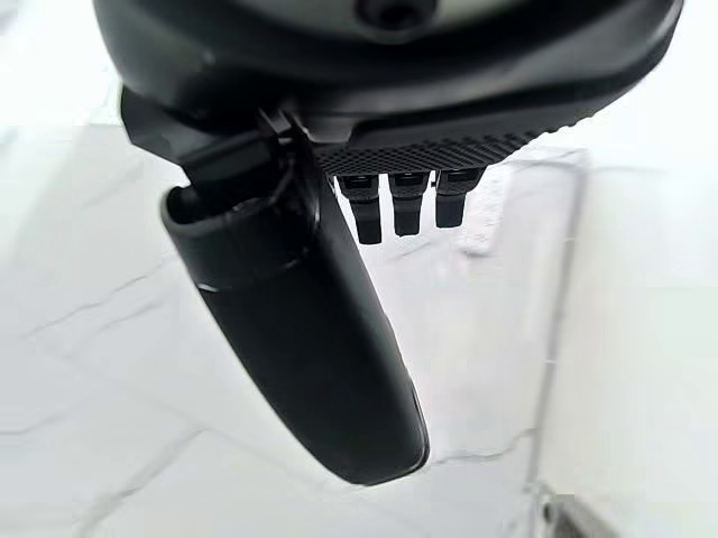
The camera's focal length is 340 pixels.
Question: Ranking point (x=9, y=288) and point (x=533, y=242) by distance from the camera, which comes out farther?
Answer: point (x=9, y=288)

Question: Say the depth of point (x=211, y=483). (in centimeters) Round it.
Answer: 67 centimetres

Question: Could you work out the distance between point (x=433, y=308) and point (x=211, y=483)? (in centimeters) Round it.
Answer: 56 centimetres

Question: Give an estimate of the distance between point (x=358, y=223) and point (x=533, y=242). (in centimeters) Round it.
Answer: 59 centimetres

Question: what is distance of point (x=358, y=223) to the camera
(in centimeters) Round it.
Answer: 19 centimetres

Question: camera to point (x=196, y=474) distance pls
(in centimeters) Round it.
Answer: 68 centimetres

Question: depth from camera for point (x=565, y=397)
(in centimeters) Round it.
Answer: 57 centimetres

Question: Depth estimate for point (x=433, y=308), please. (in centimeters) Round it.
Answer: 68 centimetres

